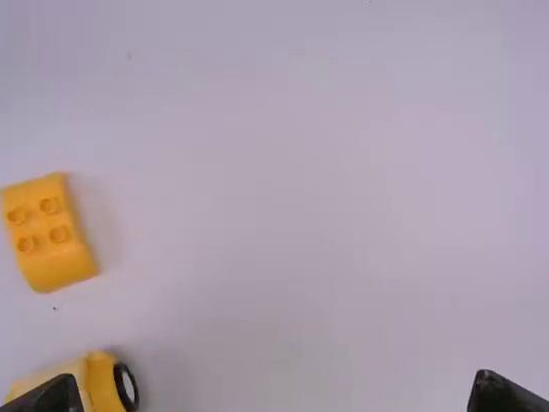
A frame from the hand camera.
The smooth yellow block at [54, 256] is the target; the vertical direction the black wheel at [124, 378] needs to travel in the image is up.
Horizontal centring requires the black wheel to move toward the right.
